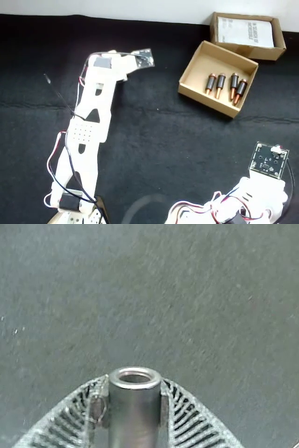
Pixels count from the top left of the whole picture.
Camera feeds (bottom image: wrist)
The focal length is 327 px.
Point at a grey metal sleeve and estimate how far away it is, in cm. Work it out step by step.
Pixel: (133, 423)
Opposite edges: (108, 420), (160, 422)
Span in pixels = sqrt((160 - 108)^2 + (422 - 420)^2) = 52 px
Actual span: about 2.0 cm
Depth = focal length * actual span / span in pixels = 327 * 2.0 / 52 = 12.6 cm
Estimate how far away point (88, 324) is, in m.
0.273
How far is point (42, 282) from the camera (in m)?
0.264
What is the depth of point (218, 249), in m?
0.380
